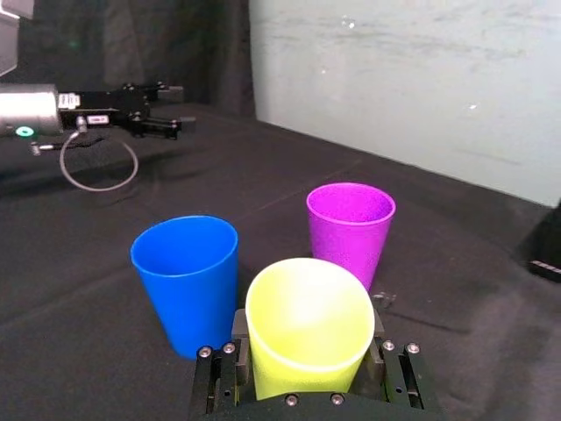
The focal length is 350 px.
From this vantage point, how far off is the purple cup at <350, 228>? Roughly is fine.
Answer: 9 inches
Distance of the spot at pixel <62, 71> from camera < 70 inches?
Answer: yes
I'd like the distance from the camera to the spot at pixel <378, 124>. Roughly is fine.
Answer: 33 inches
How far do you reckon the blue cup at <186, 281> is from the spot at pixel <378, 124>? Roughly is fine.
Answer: 30 inches
